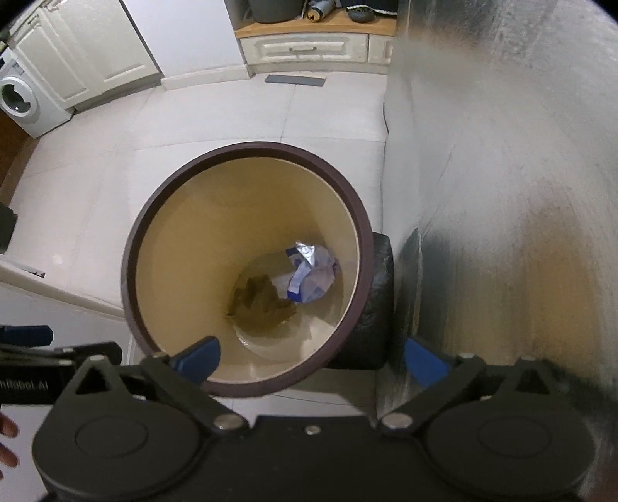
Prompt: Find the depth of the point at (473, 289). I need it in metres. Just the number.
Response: 0.184

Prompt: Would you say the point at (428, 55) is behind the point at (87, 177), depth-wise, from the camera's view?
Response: no

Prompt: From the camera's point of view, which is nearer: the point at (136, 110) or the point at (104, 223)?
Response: point at (104, 223)

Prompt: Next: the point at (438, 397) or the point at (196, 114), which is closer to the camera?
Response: point at (438, 397)

